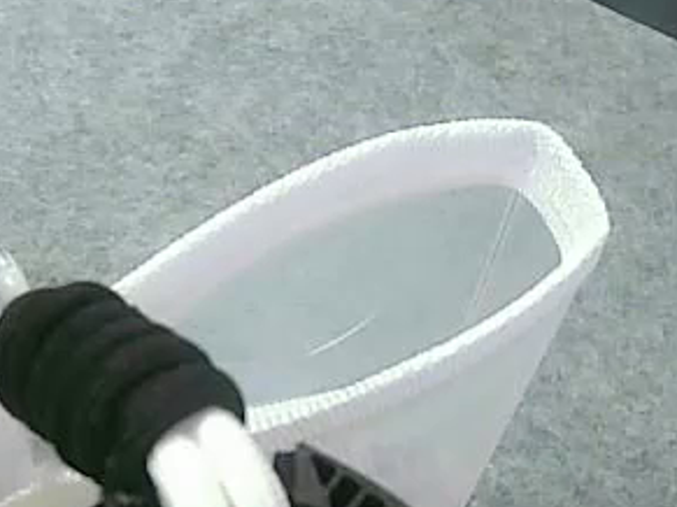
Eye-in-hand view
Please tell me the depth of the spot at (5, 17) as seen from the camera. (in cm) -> Maybe 49.1 cm.
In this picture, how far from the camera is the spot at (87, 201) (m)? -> About 0.434 m from the camera.
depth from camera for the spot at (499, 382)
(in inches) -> Around 7.0 in.
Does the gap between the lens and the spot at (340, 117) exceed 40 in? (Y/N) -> N.
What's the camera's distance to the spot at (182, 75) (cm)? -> Approximately 47.6 cm.
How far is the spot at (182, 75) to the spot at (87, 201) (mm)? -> It comes to 79 mm.
